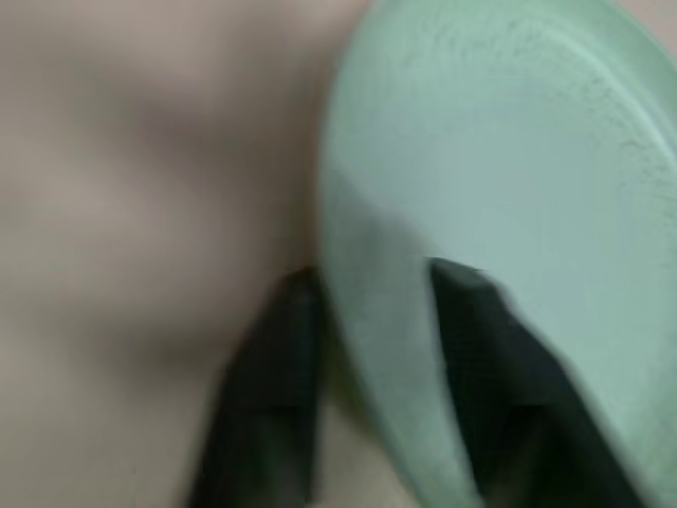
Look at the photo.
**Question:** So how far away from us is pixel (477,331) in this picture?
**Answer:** roughly 2.9 in

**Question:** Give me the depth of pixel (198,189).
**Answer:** roughly 3.9 in

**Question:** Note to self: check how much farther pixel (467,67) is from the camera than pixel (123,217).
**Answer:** roughly 1.7 in

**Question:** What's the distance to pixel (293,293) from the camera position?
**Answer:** roughly 3.1 in

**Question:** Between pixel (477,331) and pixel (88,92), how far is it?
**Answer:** roughly 3.8 in

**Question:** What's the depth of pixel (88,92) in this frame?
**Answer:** roughly 3.7 in

